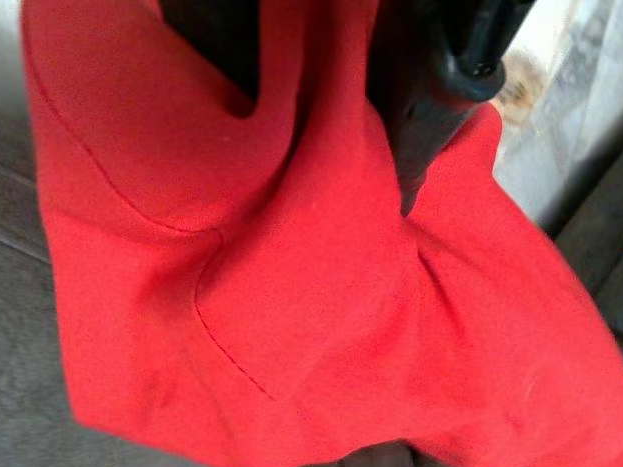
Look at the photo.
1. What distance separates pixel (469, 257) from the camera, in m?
0.103 metres
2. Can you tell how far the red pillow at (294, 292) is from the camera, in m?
0.065 metres
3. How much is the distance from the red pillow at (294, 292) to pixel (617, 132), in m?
1.167 metres
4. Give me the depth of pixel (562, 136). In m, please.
0.858 metres
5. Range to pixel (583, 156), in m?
0.916 metres
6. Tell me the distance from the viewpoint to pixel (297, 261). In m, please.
0.062 metres
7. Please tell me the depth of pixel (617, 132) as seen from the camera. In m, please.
0.931 metres
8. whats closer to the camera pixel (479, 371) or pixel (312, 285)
Pixel (312, 285)
